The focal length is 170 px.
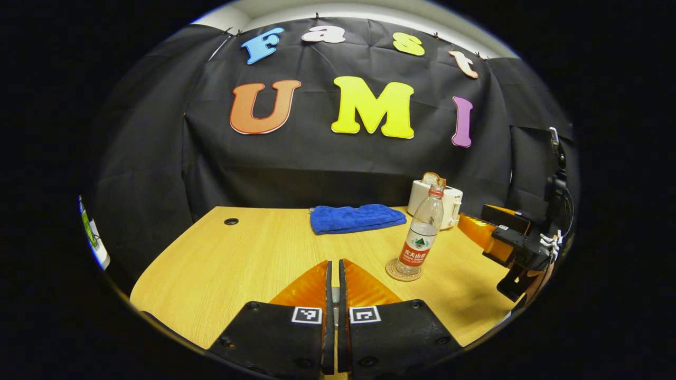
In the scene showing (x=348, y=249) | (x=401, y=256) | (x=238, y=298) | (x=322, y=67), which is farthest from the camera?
(x=322, y=67)

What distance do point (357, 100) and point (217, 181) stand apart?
69.4 cm

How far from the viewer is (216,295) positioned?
0.628 feet

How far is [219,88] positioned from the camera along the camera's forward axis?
49.0 cm

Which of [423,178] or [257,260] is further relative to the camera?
[423,178]

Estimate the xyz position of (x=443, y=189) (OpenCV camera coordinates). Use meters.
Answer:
(0.191, -0.009, 0.254)

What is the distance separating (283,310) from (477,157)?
968 mm

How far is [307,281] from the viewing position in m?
0.109

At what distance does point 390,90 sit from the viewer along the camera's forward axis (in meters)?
0.556

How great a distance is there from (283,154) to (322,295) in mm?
595

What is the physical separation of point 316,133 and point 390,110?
1.046 feet

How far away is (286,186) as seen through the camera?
0.633 meters

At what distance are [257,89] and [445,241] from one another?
0.971 m

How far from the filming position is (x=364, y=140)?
0.612 metres

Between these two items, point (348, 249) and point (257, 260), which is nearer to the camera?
point (257, 260)

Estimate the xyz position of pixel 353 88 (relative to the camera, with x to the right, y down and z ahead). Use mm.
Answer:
(72, -481, 556)

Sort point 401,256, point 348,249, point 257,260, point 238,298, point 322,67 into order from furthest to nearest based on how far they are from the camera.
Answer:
point 322,67, point 348,249, point 257,260, point 401,256, point 238,298

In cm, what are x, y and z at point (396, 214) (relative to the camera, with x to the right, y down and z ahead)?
(22.3, 8.4, 58.6)

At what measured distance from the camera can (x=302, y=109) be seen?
578mm

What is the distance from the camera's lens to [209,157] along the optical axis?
1.833 ft

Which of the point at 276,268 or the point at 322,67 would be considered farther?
the point at 322,67

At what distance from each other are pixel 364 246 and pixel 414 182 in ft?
1.222

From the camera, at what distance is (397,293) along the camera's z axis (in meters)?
0.249
